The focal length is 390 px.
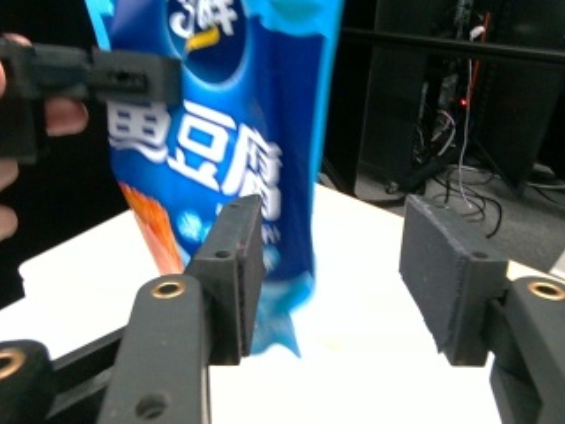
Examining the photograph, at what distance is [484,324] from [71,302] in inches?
16.88

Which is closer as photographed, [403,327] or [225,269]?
[225,269]

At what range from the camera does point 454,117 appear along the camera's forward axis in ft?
5.75

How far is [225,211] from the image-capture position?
0.320 ft

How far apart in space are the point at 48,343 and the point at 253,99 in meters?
0.36

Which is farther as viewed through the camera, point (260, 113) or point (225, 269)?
point (260, 113)

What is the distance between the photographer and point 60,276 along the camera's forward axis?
39.4cm

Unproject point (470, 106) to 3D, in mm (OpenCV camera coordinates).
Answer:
(887, -496, 1762)

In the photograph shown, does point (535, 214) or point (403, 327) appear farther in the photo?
point (535, 214)

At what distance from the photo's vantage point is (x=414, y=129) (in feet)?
4.96

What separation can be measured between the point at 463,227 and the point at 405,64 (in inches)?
57.30

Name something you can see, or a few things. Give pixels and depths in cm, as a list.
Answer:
- blue bag (226, 133): 17.8 cm

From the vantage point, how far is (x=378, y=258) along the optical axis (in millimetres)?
458

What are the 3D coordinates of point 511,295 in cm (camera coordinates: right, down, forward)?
(4.1, 1.5, 6.7)

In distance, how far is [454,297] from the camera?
7.5 cm

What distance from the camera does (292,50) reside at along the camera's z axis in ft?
0.47

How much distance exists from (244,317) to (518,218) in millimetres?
1740

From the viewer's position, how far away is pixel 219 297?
0.07m
